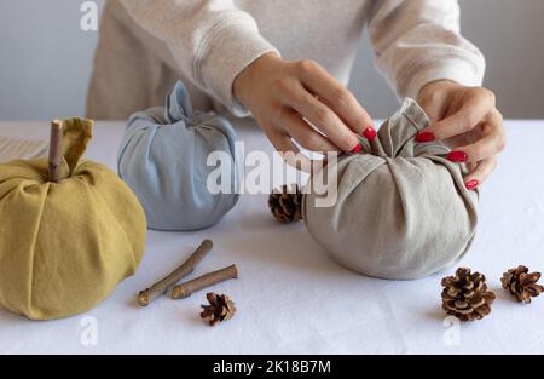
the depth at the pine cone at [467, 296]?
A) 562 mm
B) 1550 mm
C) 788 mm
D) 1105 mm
C)
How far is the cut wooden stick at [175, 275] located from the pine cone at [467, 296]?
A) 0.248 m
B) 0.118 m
A)
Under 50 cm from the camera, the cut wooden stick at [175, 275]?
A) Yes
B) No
B)
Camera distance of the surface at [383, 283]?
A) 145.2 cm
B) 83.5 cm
B)
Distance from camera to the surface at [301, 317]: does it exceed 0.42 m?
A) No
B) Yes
B)
